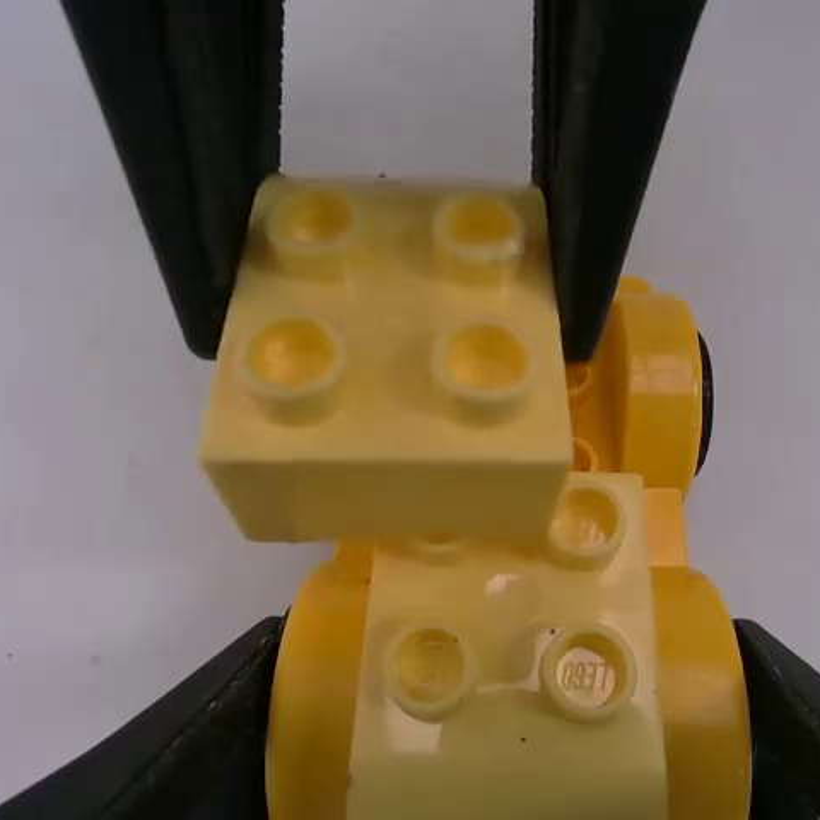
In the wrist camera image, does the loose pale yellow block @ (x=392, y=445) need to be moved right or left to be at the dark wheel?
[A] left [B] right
B

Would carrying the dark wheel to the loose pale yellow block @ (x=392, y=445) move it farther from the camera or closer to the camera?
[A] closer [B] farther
A

